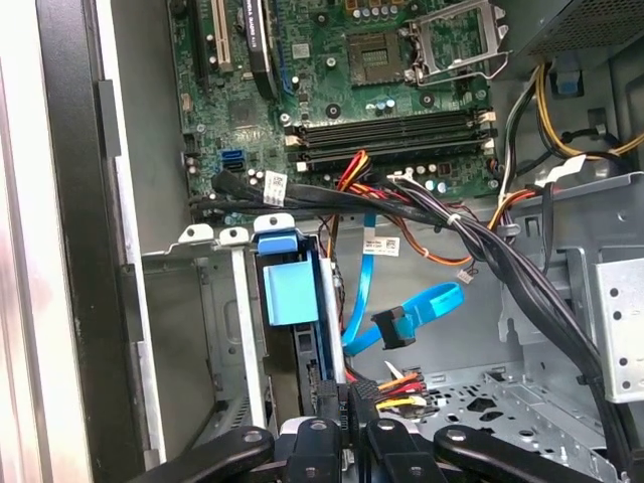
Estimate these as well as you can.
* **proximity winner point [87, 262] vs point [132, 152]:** point [87, 262]
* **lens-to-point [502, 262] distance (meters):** 0.232
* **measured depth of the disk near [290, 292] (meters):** 0.173
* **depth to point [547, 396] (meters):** 0.278
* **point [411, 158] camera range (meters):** 0.308
